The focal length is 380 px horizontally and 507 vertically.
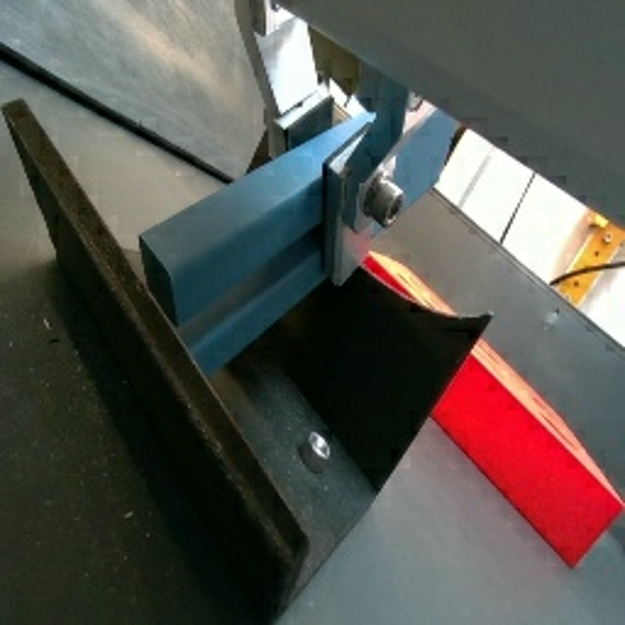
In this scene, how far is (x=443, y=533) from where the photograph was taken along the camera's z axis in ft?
0.602

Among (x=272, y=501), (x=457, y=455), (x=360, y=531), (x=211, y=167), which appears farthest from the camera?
(x=211, y=167)

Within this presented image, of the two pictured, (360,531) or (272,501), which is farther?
(360,531)

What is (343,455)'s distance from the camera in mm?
155

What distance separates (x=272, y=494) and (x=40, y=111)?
9.45 inches

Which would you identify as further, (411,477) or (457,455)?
(457,455)

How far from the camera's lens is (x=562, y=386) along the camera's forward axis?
0.484m

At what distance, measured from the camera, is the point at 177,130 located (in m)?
0.352

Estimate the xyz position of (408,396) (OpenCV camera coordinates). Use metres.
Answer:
(0.040, 0.025, 0.148)

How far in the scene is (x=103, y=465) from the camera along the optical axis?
0.305 ft

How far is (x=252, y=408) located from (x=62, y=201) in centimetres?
7.6

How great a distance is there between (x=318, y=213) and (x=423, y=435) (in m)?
0.180

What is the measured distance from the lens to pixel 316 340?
16.7cm

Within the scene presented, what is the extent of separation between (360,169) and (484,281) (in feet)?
1.583

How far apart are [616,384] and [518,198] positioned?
0.238 m

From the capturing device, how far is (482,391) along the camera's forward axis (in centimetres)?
29.1

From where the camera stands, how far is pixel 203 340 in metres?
0.112

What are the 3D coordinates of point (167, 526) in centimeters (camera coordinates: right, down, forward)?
(-3.4, 3.9, 9.2)

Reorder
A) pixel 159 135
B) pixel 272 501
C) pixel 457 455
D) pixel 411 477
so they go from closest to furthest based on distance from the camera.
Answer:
pixel 272 501, pixel 411 477, pixel 457 455, pixel 159 135

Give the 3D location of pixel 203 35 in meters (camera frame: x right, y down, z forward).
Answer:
(-0.108, -0.220, 0.400)

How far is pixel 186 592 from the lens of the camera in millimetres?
84

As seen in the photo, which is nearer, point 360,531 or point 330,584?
point 330,584

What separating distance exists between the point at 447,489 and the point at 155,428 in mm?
183
